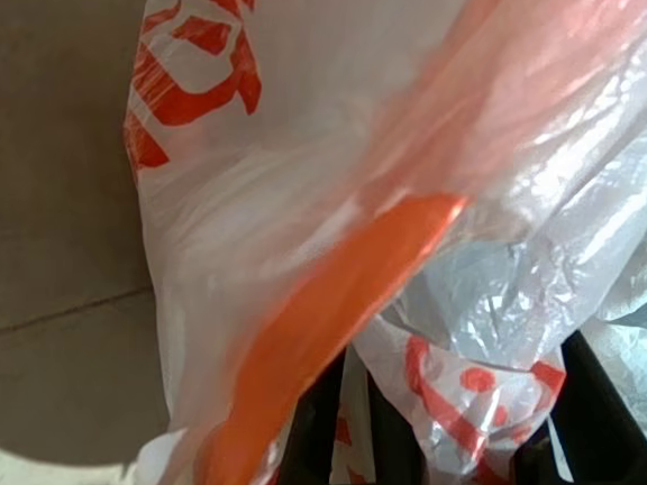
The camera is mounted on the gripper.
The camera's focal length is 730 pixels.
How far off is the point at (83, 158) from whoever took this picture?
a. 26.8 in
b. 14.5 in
b. 14.5 in
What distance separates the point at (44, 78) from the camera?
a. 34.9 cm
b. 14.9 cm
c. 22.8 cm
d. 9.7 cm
a. 34.9 cm
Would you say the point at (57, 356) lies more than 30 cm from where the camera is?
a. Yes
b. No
a. Yes
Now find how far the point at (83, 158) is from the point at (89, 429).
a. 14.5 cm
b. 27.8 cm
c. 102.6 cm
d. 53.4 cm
a. 14.5 cm
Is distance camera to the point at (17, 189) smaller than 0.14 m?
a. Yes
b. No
b. No
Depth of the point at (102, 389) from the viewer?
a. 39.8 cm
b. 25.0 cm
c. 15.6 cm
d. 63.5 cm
a. 39.8 cm
